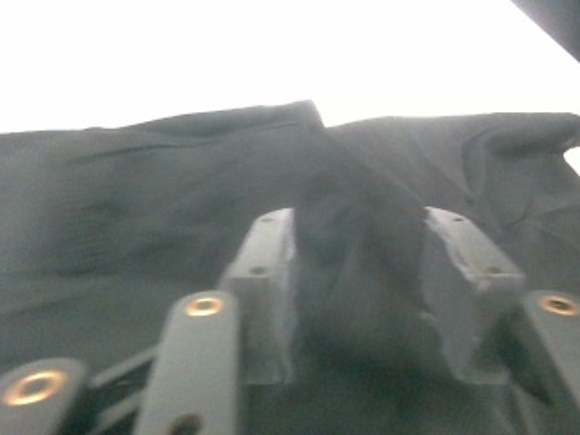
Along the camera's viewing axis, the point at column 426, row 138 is 9 inches out.
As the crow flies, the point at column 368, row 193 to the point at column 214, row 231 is 3 inches.
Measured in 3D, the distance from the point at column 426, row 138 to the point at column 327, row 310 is 5 inches.
